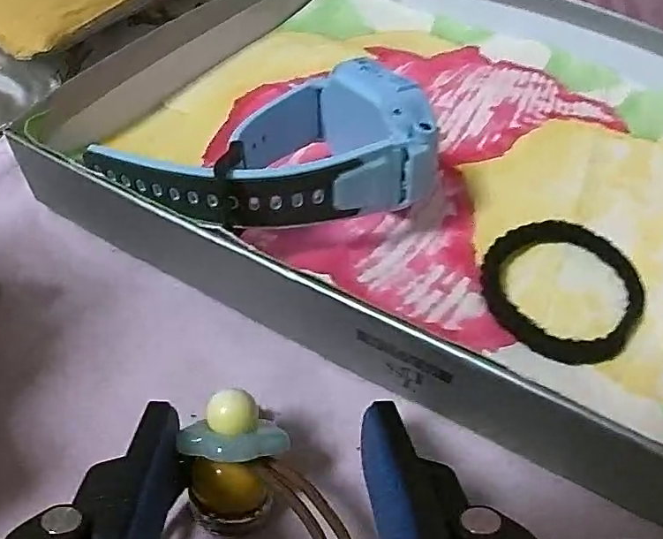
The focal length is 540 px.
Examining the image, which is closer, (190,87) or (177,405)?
(177,405)

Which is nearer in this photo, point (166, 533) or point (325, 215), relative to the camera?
point (166, 533)

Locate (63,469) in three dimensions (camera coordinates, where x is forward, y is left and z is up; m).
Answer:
(0.126, 0.071, -0.054)

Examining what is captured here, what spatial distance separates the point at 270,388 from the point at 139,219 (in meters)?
0.060

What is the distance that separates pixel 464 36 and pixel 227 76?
139 mm

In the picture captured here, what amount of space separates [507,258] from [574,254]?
0.025 metres

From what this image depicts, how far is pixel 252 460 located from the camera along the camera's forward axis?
0.370 ft

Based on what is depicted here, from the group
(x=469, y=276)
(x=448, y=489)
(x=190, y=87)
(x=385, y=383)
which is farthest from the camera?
(x=190, y=87)

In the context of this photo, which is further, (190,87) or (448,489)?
(190,87)

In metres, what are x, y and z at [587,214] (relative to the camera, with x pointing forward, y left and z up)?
(0.183, -0.094, 0.020)

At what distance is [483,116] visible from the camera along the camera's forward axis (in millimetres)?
226

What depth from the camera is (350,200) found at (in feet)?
0.513

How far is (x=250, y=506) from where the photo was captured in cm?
11.2

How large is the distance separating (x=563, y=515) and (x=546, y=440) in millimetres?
24

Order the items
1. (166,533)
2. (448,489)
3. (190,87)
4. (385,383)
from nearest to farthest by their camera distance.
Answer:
(448,489), (166,533), (385,383), (190,87)

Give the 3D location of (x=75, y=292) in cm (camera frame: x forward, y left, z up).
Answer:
(16.8, 8.6, -0.7)

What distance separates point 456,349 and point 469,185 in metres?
0.103

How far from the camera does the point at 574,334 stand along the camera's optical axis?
0.146 metres

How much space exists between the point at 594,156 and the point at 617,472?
0.145m

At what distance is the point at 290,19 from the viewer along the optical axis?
0.298 meters

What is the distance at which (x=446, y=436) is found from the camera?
0.132 m

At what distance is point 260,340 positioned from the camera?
154mm

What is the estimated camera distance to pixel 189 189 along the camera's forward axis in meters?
0.149
